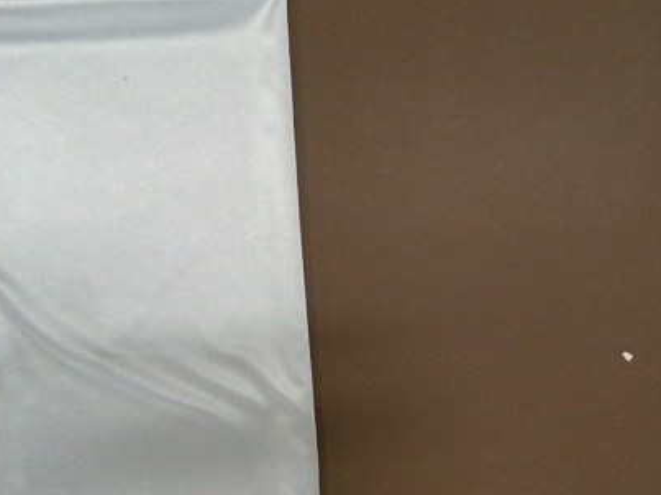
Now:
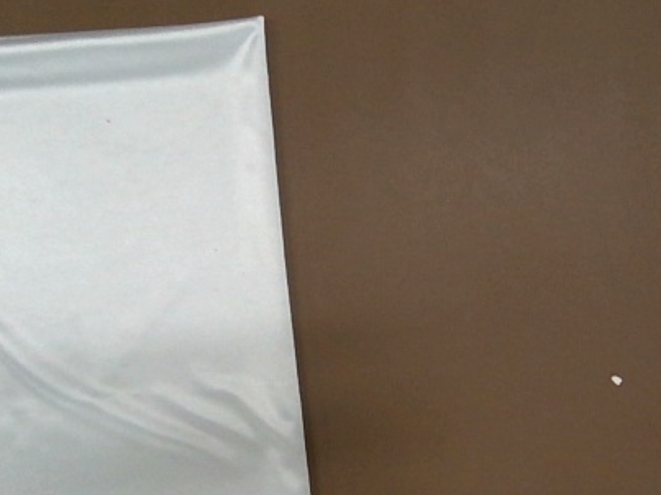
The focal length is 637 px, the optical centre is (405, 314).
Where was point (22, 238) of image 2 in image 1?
[34, 195]
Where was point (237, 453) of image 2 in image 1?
[246, 418]
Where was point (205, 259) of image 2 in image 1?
[220, 222]
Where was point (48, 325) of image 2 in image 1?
[59, 284]
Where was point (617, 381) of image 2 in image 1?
[628, 357]
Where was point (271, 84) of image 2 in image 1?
[291, 46]
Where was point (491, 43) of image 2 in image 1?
[515, 12]
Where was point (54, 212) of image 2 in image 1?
[68, 169]
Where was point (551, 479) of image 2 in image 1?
[559, 453]
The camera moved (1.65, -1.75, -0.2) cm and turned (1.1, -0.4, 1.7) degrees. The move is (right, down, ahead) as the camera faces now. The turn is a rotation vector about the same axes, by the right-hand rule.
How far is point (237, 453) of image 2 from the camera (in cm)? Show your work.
Match in image 1: (246, 418)
Lens distortion: small
Corrected for the turn = (246, 418) rotated by (-1.1, 0.4, -1.7) degrees = (254, 435)
Shift in y = 435 - 453 = -18 px
Pixels from centre = 435 - 314 = 121 px
Depth = (focal length * move down - pixels from centre * move ahead) / shift = (637 * (-1.75) - 121 * (-0.2)) / (-18) = (-1114.75 - (-24.2)) / (-18) = -1090.55 / (-18) = 60.6 cm
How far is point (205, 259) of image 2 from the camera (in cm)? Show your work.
Match in image 1: (220, 222)
Lens distortion: small
Corrected for the turn = (220, 222) rotated by (-1.1, 0.4, -1.7) degrees = (223, 240)
Shift in y = 240 - 259 = -19 px
Pixels from centre = 240 - 314 = -74 px
Depth = (focal length * move down - pixels from centre * move ahead) / shift = (637 * (-1.75) - (-74) * (-0.2)) / (-19) = (-1114.75 - 14.8) / (-19) = -1129.55 / (-19) = 59.4 cm
